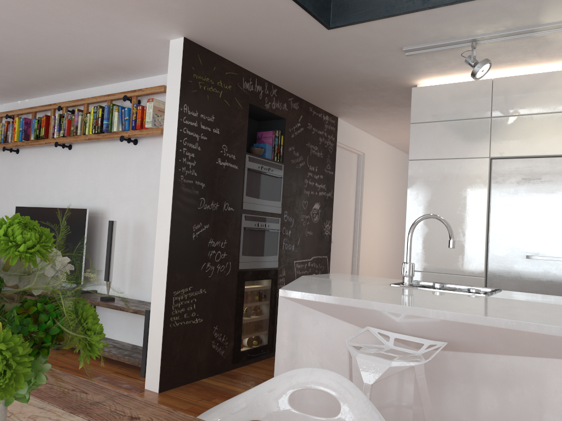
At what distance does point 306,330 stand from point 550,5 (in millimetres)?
2240

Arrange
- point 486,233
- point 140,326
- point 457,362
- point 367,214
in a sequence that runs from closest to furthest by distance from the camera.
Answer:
point 457,362, point 486,233, point 140,326, point 367,214

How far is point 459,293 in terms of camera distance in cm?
240

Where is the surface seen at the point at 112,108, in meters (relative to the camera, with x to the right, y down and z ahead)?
(-1.54, -0.93, 4.44)

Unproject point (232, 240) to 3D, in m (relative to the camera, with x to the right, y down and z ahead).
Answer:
(-0.40, 0.25, 3.98)

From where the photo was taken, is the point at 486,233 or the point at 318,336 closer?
the point at 318,336

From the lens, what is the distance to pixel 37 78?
4.71 metres

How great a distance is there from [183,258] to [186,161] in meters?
0.70

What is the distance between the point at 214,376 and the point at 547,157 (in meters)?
3.00

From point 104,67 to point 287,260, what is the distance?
7.90 feet

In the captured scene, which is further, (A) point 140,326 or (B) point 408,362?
(A) point 140,326

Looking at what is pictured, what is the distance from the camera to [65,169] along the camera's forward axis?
506 cm

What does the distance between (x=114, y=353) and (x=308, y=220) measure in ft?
7.24

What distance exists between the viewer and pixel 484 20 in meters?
2.94

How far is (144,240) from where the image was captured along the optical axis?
433 cm

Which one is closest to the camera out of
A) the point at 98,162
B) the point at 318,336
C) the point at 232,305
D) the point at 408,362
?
the point at 408,362

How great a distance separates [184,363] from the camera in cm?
355

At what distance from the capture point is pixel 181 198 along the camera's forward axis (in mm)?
3482

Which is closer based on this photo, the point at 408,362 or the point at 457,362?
the point at 408,362

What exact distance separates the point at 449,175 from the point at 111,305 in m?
2.93

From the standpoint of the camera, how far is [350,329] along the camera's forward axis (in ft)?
7.37

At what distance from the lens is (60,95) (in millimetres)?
5211

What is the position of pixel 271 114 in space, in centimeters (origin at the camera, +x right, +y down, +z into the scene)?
(-8, -88, 448)
